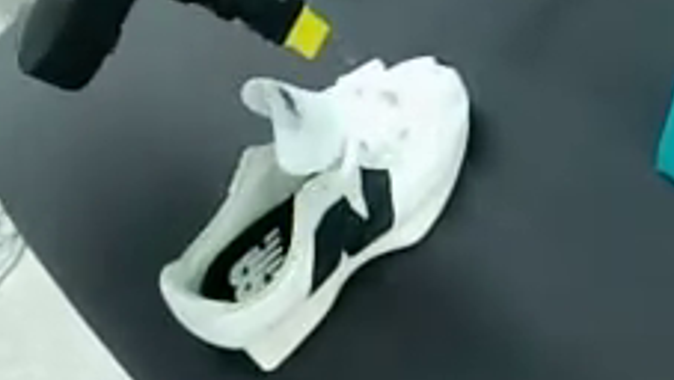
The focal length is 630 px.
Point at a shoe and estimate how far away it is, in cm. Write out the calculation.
Pixel: (351, 182)
Edges: (252, 353), (381, 66)
Size in the image = sqrt((381 - 252)^2 + (353 - 66)^2) = 315 px
True size ≈ 24.1 cm
Distance = focal length * true size / size in the image = 630 * 24.1 / 315 = 48.2 cm
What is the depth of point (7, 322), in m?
1.642
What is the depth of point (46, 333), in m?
1.575
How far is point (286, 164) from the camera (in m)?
0.382
